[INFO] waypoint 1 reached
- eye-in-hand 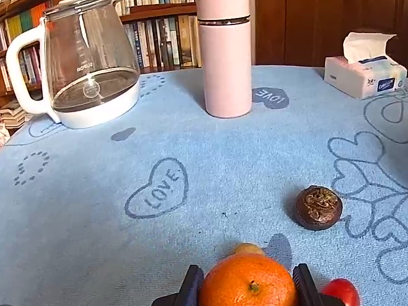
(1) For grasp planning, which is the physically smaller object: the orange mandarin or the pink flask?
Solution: the orange mandarin
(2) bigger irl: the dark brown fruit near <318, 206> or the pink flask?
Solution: the pink flask
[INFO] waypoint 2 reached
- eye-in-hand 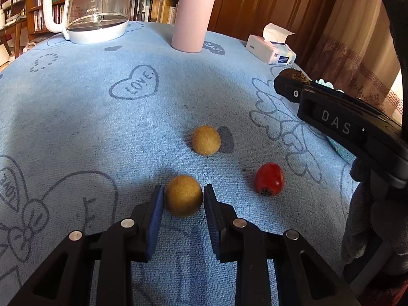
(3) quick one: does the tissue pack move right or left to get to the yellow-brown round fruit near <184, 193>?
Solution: left
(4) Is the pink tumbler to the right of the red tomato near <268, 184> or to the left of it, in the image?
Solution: left
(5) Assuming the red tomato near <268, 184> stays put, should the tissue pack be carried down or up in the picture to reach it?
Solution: down
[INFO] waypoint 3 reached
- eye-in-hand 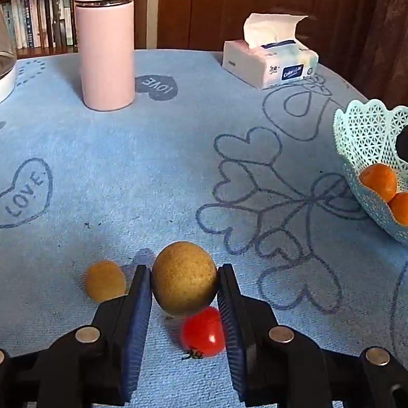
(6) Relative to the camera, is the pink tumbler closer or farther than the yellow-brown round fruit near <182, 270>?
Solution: farther
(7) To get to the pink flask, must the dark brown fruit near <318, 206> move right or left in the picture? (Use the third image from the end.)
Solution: left
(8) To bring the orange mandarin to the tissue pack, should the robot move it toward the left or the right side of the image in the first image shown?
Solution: right
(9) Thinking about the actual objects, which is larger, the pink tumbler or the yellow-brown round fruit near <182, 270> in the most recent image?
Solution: the pink tumbler
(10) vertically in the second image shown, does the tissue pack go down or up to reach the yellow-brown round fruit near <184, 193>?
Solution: down
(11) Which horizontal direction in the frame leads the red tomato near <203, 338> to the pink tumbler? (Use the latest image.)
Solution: left
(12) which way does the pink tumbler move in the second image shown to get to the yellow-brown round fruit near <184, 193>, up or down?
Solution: down
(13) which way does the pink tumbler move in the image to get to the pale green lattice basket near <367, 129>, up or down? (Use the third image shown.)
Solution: down
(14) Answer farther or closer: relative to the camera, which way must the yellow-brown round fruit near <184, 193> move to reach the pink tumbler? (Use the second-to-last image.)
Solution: farther
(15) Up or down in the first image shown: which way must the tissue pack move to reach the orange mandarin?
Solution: down
